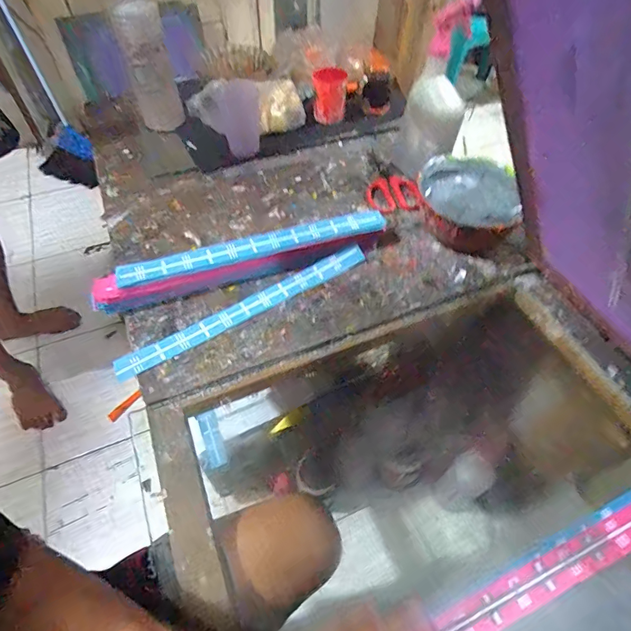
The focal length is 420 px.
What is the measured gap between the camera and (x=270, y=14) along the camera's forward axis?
1779mm

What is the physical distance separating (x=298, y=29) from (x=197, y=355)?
73.9 cm

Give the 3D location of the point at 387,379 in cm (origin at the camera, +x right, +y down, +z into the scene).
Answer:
(9.8, 8.7, 56.5)

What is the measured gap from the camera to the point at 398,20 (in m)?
0.933

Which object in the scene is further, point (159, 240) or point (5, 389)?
point (159, 240)

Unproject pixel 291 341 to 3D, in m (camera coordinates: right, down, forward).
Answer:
(-0.032, 0.035, 0.562)

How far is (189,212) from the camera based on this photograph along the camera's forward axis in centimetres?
70.3

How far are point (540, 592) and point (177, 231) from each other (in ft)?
2.159

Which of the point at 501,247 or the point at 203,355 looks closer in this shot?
the point at 203,355

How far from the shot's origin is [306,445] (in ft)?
1.794

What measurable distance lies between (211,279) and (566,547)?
0.522m

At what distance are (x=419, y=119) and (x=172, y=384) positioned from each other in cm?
59.1

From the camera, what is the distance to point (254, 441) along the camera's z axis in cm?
53.8

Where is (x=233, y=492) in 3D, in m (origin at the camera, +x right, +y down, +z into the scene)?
(-0.103, 0.222, 0.522)

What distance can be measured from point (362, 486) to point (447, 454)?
114 mm

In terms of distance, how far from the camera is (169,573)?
0.467 meters

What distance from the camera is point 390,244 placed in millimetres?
678

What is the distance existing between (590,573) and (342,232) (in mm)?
498

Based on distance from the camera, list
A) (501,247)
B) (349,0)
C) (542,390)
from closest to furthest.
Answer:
(542,390) < (501,247) < (349,0)

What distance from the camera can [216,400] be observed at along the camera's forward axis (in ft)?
1.723

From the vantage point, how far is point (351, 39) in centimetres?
95.6

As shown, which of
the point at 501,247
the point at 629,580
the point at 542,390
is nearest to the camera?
the point at 629,580
